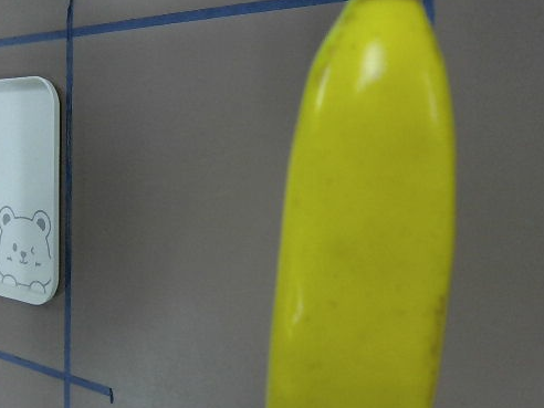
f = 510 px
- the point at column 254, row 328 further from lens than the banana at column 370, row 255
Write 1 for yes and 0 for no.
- 1
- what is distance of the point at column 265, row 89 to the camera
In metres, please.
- About 0.454 metres from the camera.
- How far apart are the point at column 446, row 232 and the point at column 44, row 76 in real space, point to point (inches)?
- Approximately 23.7 inches.
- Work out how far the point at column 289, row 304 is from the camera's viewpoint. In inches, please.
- That's 4.4 inches.
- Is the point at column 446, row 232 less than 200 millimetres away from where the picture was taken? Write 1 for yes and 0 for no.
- 1
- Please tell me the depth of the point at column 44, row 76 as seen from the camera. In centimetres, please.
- Estimated at 60.5 centimetres.
